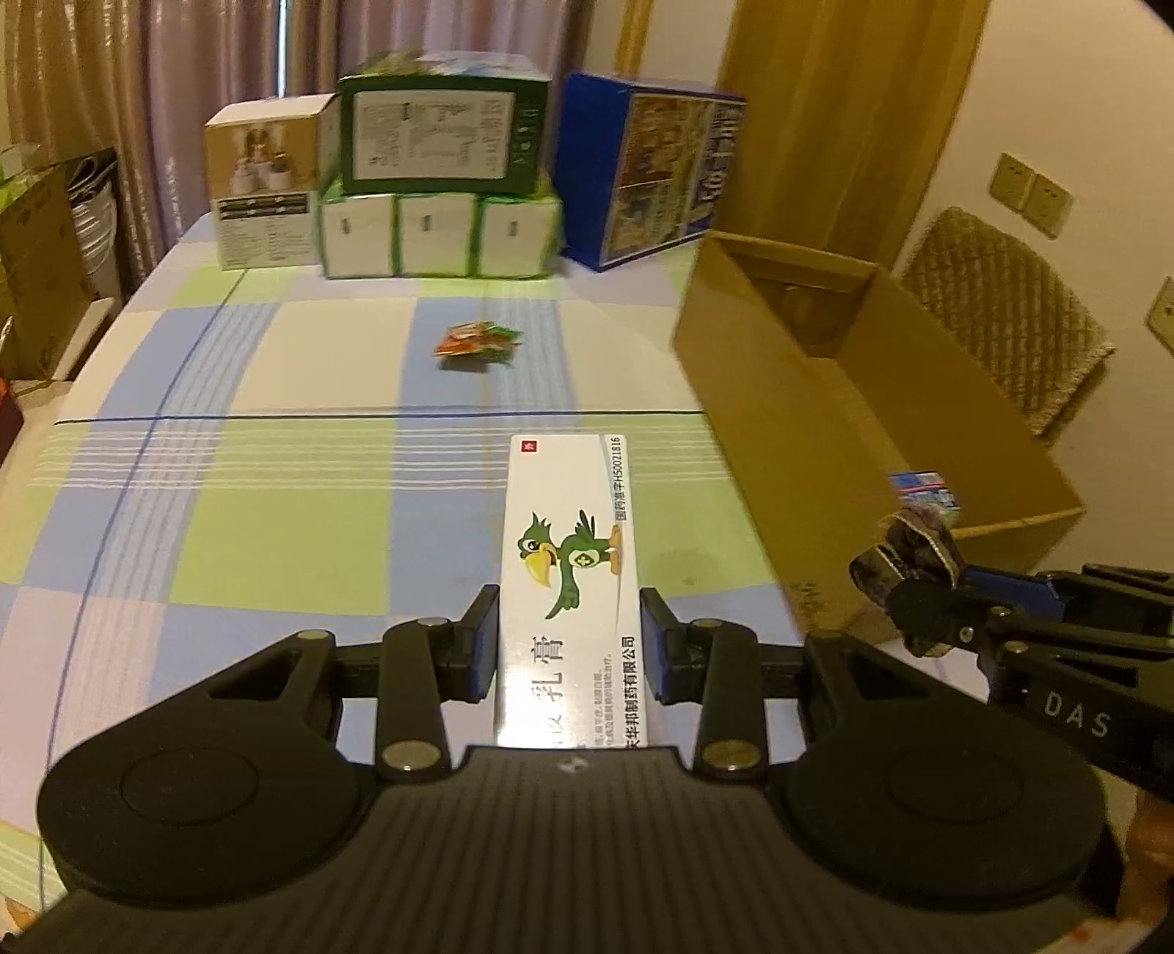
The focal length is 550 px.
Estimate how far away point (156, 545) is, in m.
0.29
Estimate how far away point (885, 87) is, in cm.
64.7
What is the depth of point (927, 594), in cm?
15.9
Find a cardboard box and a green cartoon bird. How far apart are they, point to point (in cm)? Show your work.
Cardboard box: pixel (866, 395), depth ≈ 52.9 cm
Green cartoon bird: pixel (580, 551), depth ≈ 15.2 cm
Offset across the image ≈ 33.0 cm
Depth offset = 52.9 - 15.2 = 37.7 cm
Straight-line distance = sqrt(offset across the image^2 + depth offset^2) = sqrt(33.0^2 + 37.7^2) = 50.1 cm
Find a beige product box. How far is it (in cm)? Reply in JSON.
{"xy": [271, 153], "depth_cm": 43.7}
